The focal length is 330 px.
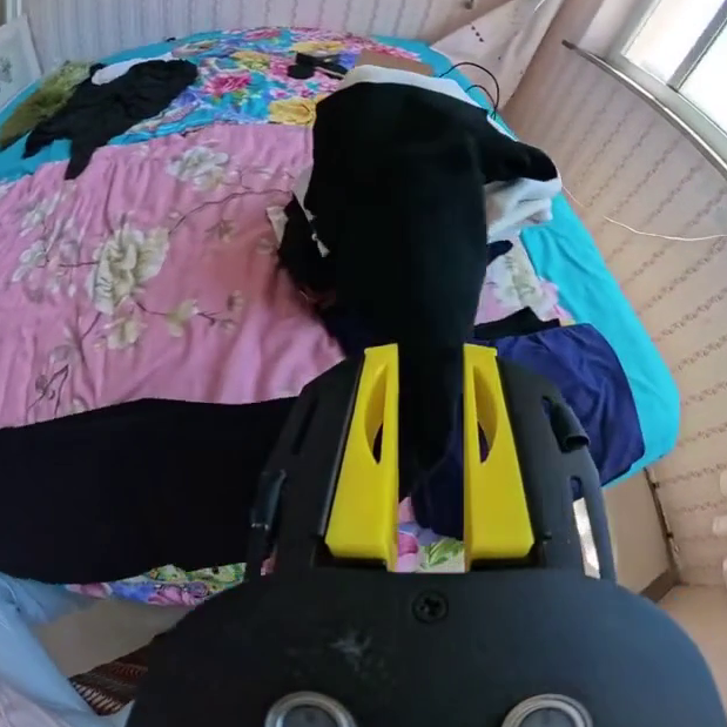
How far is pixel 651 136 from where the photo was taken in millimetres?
743

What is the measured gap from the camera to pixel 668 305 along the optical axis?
868 millimetres

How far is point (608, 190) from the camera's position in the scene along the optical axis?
1.026 meters

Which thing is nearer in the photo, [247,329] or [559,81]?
[247,329]

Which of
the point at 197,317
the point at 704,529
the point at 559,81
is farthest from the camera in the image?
the point at 559,81

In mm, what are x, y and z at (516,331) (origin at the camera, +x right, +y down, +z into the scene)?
(217, -45, 436)

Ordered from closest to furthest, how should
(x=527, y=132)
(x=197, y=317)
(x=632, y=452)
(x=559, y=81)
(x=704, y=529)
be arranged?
(x=632, y=452)
(x=197, y=317)
(x=704, y=529)
(x=559, y=81)
(x=527, y=132)

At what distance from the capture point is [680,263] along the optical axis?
0.783 metres

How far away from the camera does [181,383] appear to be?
0.399 meters

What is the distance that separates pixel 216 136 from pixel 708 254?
150.9 centimetres

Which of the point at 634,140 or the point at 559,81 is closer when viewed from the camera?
the point at 634,140

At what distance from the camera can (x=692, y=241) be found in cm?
71.3

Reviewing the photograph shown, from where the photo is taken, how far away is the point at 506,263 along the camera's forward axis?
21.81 inches

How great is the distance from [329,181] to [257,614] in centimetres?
39.2

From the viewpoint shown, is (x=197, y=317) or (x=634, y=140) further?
(x=634, y=140)

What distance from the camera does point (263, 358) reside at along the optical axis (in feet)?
1.390

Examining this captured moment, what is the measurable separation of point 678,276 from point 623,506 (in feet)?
3.090

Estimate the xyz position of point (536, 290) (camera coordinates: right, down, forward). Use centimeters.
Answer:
(30.8, -13.2, 53.0)

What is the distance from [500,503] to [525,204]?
0.380m

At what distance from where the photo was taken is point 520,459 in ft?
0.230

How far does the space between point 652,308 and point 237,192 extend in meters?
1.417

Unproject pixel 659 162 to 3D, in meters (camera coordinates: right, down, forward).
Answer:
(1.071, -0.766, 0.750)

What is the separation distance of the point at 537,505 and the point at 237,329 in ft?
1.429
